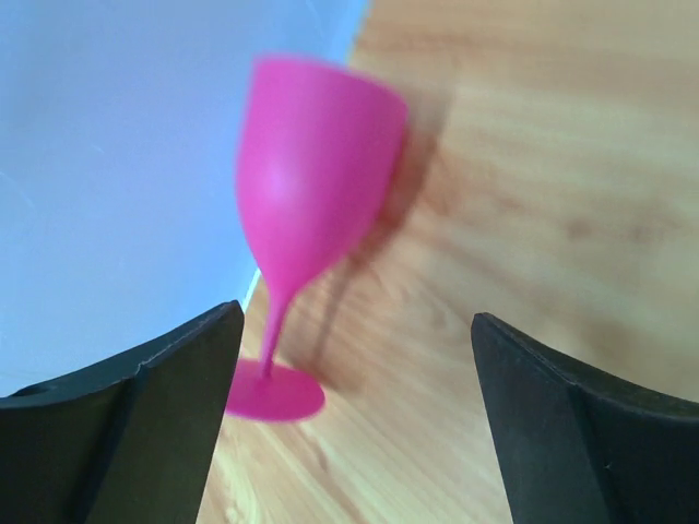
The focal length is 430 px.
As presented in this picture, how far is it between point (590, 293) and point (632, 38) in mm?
107

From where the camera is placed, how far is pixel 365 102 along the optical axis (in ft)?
0.604

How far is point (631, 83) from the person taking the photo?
17.3 centimetres

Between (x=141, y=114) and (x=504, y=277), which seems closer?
(x=504, y=277)

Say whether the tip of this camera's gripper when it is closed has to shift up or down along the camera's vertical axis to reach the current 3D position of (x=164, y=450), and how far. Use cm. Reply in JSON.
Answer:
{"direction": "down", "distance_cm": 2.3}

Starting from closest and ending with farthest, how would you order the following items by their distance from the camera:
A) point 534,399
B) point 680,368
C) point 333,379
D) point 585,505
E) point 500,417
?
point 585,505
point 534,399
point 500,417
point 680,368
point 333,379

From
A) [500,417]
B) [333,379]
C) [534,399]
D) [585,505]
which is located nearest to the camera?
[585,505]

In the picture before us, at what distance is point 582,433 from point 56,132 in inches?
11.34

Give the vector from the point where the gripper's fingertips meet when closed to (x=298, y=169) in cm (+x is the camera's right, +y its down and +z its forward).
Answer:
(-2.5, -6.1, 4.0)

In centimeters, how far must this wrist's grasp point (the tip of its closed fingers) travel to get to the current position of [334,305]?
11.1

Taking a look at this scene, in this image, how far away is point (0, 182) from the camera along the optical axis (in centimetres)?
23.3

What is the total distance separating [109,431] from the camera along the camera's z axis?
0.073 metres

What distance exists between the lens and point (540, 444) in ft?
0.305

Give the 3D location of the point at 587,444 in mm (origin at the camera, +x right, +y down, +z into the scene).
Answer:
(41, 32, 74)

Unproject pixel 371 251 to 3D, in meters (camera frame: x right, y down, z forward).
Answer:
(0.009, -0.008, 0.246)

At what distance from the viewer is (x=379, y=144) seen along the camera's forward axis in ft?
0.654

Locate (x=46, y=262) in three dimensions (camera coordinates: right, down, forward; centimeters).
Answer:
(-19.5, -0.2, 26.5)

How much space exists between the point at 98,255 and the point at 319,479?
0.674 feet

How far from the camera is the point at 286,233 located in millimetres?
200

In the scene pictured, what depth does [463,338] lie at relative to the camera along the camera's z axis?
8.13 inches

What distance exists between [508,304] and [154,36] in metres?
0.253

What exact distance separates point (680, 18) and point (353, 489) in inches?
10.50

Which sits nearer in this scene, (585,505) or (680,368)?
(585,505)

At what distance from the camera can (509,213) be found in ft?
0.652

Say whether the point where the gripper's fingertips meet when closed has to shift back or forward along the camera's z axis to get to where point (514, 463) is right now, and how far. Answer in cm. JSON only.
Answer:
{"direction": "back", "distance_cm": 4.2}

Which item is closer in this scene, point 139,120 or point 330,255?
point 330,255

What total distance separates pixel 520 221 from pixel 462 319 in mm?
54
